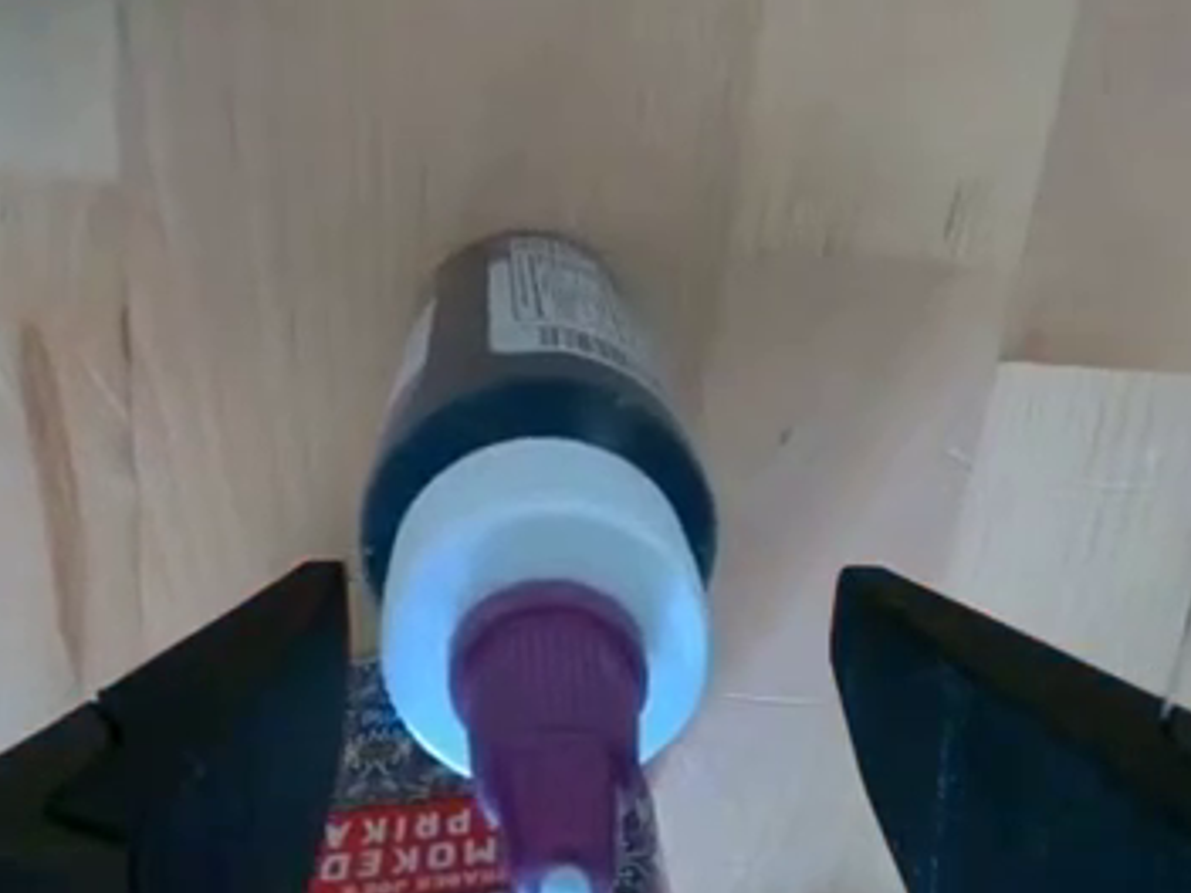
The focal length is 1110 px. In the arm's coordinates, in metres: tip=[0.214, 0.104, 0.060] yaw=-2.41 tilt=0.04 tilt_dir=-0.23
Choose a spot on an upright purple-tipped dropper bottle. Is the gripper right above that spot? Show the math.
Upright purple-tipped dropper bottle: pixel (532, 515)
Where the gripper would land: (608, 615)
Offset right in the image ≈ -0.007 m
Offset up in the image ≈ 0.019 m
Image right, in the arm's axes = (cos(yaw), sin(yaw)) = (cos(-2.41), sin(-2.41)) = (-0.744, -0.668)
Image up, in the arm's axes = (-sin(yaw), cos(yaw)) = (0.668, -0.744)
Move = offset right × image right + offset up × image up = -0.007 × (-0.744, -0.668) + 0.019 × (0.668, -0.744) = (0.018, -0.009) m
New position = tip + move = (0.214, 0.104) + (0.018, -0.009) = (0.232, 0.095) m
Length of the move = √(0.018² + (-0.009)²) = 0.02012 m
Lined up (within 0.02 m)? 0.02012 ≥ 0.02, so no
